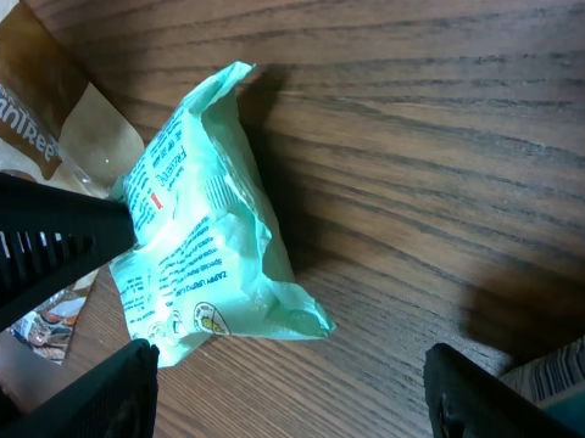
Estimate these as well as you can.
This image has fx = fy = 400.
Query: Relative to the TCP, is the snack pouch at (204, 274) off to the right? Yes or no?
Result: No.
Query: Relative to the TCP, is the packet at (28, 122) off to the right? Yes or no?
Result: No.
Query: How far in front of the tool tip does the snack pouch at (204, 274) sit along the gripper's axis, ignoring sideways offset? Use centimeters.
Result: 2.8
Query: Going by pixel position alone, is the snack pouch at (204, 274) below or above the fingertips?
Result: Above.
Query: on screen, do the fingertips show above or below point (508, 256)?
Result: Below.
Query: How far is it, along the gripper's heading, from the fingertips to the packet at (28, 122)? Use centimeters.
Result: 13.2
